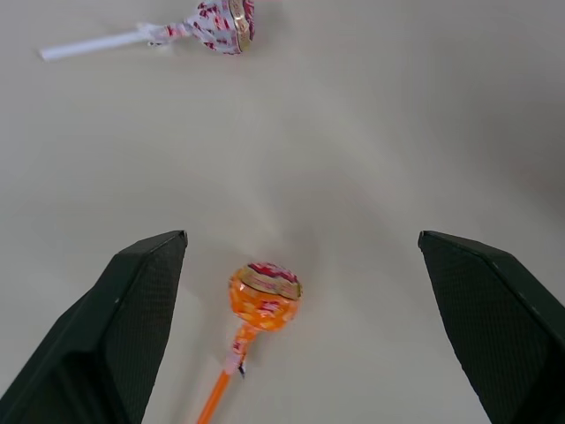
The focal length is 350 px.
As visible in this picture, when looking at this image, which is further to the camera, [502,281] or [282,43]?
[282,43]

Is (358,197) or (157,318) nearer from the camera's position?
(157,318)

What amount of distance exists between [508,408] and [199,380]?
0.319ft

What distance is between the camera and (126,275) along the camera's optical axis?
0.221 ft

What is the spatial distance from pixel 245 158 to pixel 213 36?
54 millimetres

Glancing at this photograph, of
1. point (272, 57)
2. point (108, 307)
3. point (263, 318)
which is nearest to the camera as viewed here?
point (108, 307)

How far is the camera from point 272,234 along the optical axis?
140 millimetres

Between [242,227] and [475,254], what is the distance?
0.279ft

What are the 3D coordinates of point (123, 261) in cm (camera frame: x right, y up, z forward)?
(-3.2, -1.0, 7.2)

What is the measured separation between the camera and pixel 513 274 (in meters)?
0.067

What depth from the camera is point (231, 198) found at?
0.141 metres

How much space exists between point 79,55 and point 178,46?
39 mm

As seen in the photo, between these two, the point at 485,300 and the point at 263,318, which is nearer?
the point at 485,300

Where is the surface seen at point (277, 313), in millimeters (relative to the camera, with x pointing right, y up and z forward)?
(0, -33, 118)

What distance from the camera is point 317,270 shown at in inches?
5.43

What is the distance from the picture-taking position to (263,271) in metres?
0.121

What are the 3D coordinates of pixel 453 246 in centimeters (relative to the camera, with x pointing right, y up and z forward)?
(4.2, -0.8, 8.4)

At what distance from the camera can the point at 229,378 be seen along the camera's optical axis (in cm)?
12.5

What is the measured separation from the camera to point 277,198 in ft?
0.471

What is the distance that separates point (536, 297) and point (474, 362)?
0.021m

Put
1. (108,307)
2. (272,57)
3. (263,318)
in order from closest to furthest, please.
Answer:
(108,307), (263,318), (272,57)

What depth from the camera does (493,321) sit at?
0.069m
